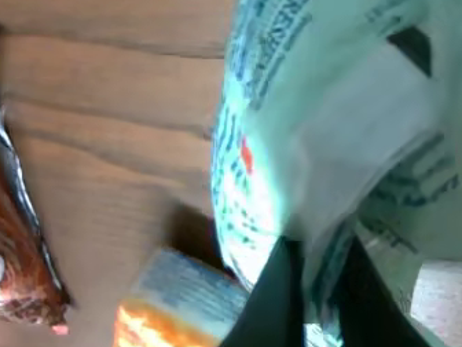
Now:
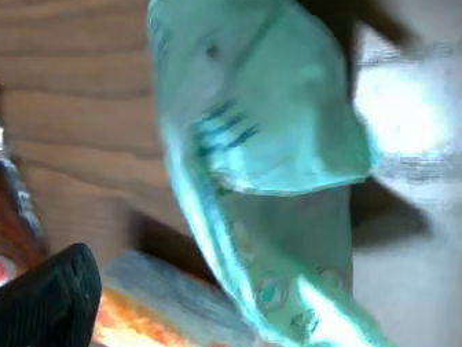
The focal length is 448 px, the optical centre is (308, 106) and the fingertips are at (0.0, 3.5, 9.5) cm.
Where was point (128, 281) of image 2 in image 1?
[173, 295]
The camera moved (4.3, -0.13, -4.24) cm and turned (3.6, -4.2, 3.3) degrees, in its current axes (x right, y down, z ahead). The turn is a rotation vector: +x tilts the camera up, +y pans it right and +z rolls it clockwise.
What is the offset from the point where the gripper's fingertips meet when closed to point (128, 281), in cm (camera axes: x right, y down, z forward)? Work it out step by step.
In image 1: (173, 295)
Lens distortion: small
With the camera's turn undone = (173, 295) rotated by (-3.6, 4.2, -3.3) degrees = (217, 332)
Shift in x = 217 - 128 = 89 px
Pixels from centre = 217 - 308 = -91 px
Depth = (focal length × move right - pixels from centre × move ahead) / shift = (448 × 4.3 - (-91) × (-4.24)) / 89 = (1926.4 - 385.84) / 89 = 1540.56 / 89 = 17.3 cm
Right of the camera = (x - centre x) × depth / focal length = (128 - 308) × 17.3 / 448 = -7.0 cm
Down from the camera = (y - centre y) × depth / focal length = (281 - 106) × 17.3 / 448 = 6.8 cm
From the fingertips = (right, down, depth) - fingertips = (-7.0, 6.8, 17.3) - (0.0, 3.5, 9.5) = (-7.0, 3.3, 7.8) cm
Between the fingers? no
